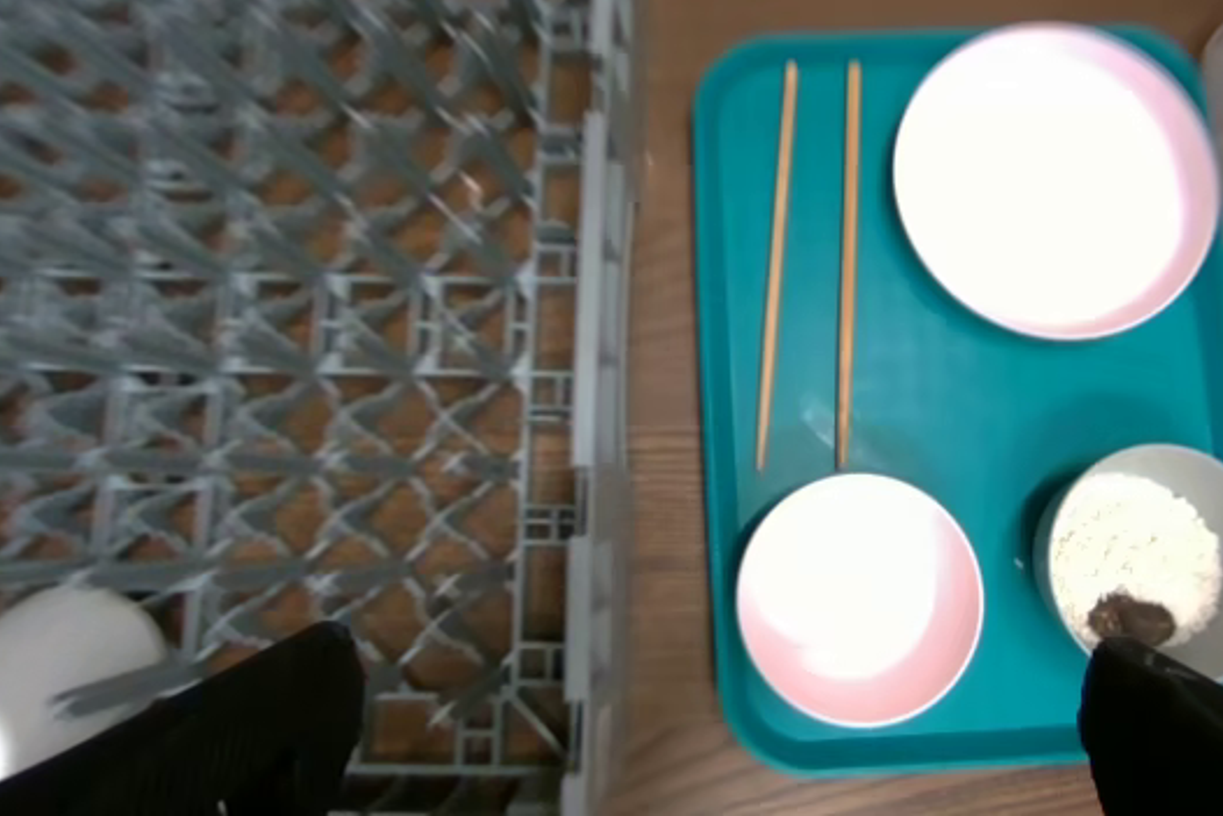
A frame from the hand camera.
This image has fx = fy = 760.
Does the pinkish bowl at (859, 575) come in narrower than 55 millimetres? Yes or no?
no
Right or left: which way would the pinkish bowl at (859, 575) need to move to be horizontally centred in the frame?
left
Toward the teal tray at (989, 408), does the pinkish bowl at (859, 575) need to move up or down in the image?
up
